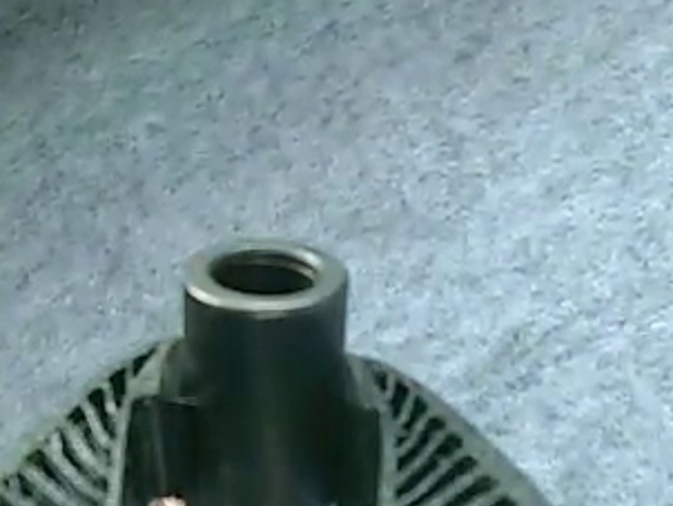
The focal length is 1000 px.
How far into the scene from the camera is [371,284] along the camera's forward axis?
244 millimetres

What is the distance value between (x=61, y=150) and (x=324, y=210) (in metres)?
0.106

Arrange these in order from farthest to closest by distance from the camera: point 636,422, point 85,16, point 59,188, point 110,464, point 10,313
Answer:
point 85,16, point 59,188, point 10,313, point 636,422, point 110,464

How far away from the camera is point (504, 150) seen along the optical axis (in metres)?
0.255

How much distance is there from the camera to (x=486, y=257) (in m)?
0.237

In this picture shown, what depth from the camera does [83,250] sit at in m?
0.290

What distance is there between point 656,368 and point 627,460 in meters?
0.020

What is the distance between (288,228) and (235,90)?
6.5cm

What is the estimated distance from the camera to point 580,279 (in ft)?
0.736

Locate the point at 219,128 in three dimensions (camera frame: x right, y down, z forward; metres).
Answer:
(-0.035, -0.038, 0.301)

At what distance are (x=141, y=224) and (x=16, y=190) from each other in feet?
0.188

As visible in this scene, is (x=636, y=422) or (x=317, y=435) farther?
(x=636, y=422)

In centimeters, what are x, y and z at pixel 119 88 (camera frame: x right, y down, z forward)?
(-7.3, -5.5, 33.2)

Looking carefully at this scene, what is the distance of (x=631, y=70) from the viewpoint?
25.6 centimetres

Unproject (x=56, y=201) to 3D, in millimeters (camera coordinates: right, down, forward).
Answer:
(-86, -16, 308)

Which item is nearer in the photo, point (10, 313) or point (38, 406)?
point (38, 406)

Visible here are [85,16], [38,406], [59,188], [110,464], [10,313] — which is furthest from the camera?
[85,16]

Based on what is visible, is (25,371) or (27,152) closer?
(25,371)

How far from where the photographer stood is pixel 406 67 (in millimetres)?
287

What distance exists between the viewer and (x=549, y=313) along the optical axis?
22.3cm

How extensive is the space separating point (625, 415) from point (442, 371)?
4.0 centimetres

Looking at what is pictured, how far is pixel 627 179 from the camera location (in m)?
0.236

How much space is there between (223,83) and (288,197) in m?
0.060
